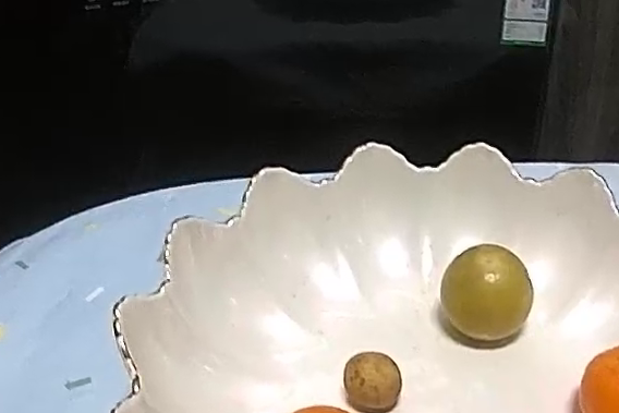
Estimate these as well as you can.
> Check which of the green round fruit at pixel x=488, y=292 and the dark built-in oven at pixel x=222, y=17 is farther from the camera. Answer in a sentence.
Comparing the dark built-in oven at pixel x=222, y=17 and the green round fruit at pixel x=488, y=292, the more distant object is the dark built-in oven.
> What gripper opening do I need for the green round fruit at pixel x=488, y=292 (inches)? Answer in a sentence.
The width of the green round fruit at pixel x=488, y=292 is 2 inches.
